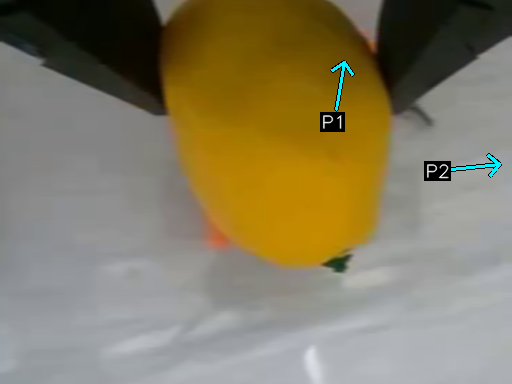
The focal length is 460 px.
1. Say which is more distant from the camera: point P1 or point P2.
Point P2.
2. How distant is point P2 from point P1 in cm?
11.8 cm.
